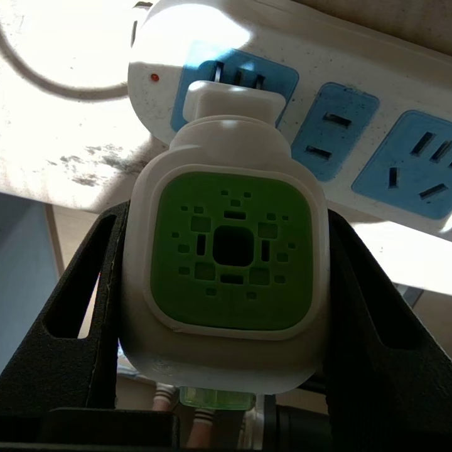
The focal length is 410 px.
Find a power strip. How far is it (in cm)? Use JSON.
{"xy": [418, 132], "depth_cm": 14.0}
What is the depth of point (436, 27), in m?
0.14
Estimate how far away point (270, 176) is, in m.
0.10
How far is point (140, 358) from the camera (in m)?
0.10
